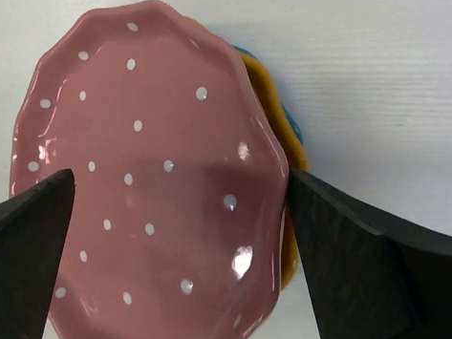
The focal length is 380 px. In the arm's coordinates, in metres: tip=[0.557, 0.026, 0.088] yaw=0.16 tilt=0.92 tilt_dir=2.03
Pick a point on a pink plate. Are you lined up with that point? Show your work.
Pink plate: at (150, 167)
Where the gripper would land, going straight down: (197, 174)
Error right in the image ~ -0.026 m
Error up in the image ~ 0.002 m
Image right, in the arm's axes = (cos(yaw), sin(yaw)) = (cos(0.16), sin(0.16)) = (0.987, 0.159)
Image up, in the arm's axes = (-sin(yaw), cos(yaw)) = (-0.159, 0.987)
Move = error right * image right + error up * image up = -0.026 * (0.987, 0.159) + 0.002 * (-0.159, 0.987) = (-0.026, -0.002) m
Goal = tip + move = (0.557, 0.026) + (-0.026, -0.002) = (0.531, 0.024) m
Length of the move = sqrt((-0.026)**2 + (-0.002)**2) = 0.026 m
Lined up (within 0.02 m)? 0.026 >= 0.02, so no
